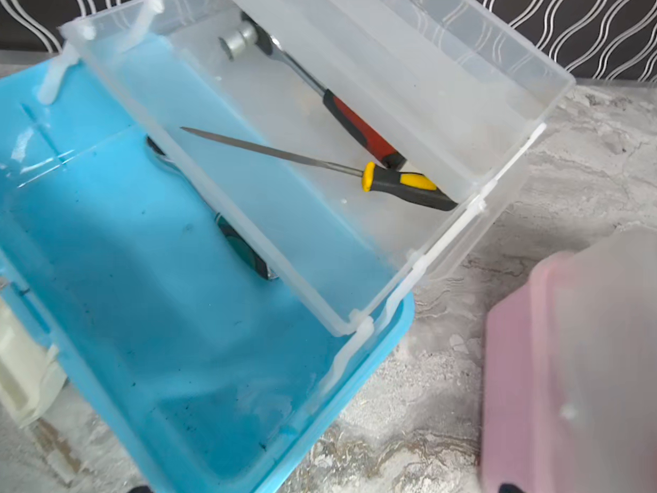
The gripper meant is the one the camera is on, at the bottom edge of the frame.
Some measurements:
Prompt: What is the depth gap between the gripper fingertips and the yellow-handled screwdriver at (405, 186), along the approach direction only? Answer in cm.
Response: About 15.3 cm.

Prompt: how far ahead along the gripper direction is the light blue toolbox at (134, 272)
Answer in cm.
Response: About 16.1 cm.

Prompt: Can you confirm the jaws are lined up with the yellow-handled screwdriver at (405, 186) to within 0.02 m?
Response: No.

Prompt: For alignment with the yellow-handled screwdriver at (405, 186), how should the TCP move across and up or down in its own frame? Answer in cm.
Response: Right: 4.6 cm; up: 3.0 cm.

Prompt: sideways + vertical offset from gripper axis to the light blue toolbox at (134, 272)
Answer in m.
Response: Left: 0.137 m; down: 0.030 m.

